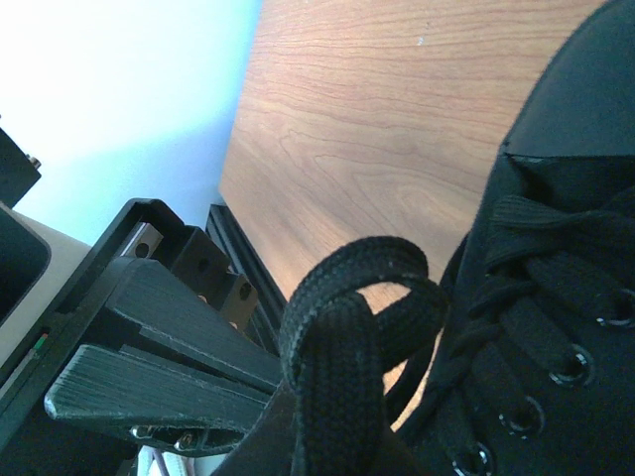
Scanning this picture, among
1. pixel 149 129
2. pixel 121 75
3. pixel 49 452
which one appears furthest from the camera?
pixel 149 129

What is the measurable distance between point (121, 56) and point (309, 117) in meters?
0.343

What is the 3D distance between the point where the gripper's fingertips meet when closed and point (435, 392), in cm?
4.1

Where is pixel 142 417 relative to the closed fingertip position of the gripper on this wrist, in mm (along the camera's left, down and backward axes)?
(46, 13, -4)

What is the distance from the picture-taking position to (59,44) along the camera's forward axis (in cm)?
49.0

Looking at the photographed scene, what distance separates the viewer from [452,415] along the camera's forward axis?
0.106 m

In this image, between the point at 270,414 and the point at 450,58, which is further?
the point at 450,58

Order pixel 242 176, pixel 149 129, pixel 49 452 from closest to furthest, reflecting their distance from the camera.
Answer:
pixel 49 452 → pixel 242 176 → pixel 149 129

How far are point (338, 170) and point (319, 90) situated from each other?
0.287 feet

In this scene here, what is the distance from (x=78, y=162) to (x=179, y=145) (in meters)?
0.141

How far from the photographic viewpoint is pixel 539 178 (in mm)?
108

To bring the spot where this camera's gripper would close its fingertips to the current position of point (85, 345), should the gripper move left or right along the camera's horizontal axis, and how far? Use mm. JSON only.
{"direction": "left", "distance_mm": 67}

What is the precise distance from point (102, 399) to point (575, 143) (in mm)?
139

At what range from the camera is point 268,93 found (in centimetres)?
44.6

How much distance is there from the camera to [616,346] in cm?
8.4

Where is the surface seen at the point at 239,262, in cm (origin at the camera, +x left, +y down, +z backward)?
(9.7, 3.1, -48.1)

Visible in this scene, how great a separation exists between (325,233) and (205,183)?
1.308 ft

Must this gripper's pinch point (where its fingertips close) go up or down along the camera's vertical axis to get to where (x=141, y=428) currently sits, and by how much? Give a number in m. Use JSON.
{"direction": "down", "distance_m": 0.025}

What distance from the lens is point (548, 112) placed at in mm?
109

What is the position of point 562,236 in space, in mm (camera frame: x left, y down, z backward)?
(-61, 0, -97)

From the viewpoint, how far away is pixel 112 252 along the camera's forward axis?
140 mm

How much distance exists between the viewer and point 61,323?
0.116 metres

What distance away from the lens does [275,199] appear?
0.390 m

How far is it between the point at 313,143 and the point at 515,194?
0.234 meters

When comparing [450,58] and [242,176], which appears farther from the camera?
[242,176]

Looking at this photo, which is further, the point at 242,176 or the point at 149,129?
the point at 149,129

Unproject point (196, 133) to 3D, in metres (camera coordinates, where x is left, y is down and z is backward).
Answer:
(0.187, -0.160, -0.597)
